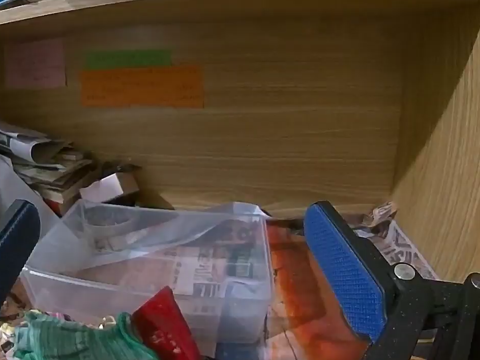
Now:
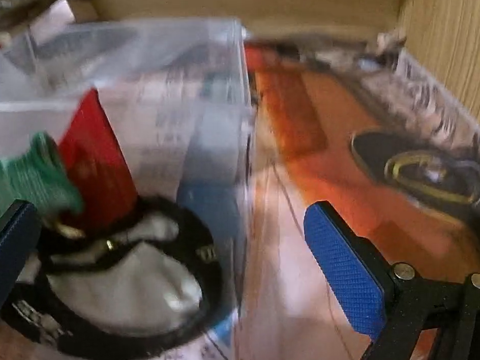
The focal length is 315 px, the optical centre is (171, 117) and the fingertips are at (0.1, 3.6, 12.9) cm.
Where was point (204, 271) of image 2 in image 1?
out of view
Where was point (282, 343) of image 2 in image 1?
out of view
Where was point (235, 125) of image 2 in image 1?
[257, 300]
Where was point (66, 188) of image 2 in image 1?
[146, 353]
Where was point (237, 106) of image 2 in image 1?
[259, 283]
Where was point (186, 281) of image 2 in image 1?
out of view
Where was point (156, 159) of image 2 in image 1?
[196, 325]
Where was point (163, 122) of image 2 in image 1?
[199, 294]
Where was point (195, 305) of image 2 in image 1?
out of view
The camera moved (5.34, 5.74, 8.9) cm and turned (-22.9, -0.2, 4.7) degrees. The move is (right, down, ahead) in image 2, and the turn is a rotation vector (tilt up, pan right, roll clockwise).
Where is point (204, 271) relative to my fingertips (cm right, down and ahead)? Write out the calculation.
In image 1: out of view, so can't triangulate
Depth ≈ 14.2 cm
Right of the camera ≈ 1.6 cm
Down from the camera ≈ 7.6 cm
Offset = (right, down, depth) − fingertips = (1.6, 7.6, 14.2) − (0.1, 3.6, 12.9) = (1.5, 4.0, 1.3) cm
Would the fingertips close on that exact spot? no
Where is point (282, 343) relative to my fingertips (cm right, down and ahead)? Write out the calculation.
In image 1: out of view, so can't triangulate
Depth ≈ 11.3 cm
Right of the camera ≈ 5.2 cm
Down from the camera ≈ 10.6 cm
Offset = (right, down, depth) − fingertips = (5.2, 10.6, 11.3) − (0.1, 3.6, 12.9) = (5.1, 7.0, -1.6) cm
Would the fingertips close on that exact spot? no
